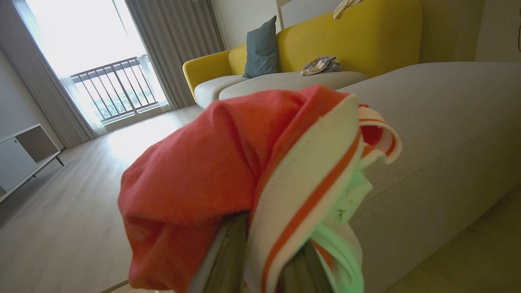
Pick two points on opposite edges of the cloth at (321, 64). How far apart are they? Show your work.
Actual size ≈ 18.7 cm
Opposite edges: (303, 67), (339, 62)
Size in the image = √((339 − 303)² + (67 − 62)²) = 36 px
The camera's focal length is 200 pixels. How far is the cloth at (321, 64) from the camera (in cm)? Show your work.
Distance from the camera = focal length × actual size / size in the image = 200 × 18.7 / 36 = 103.9 cm
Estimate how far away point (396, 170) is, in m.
0.306
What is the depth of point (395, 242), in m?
0.276
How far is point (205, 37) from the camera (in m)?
3.230
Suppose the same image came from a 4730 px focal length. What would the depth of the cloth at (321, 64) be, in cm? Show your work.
Distance from the camera = focal length × actual size / size in the image = 4730 × 18.7 / 36 = 2457.0 cm
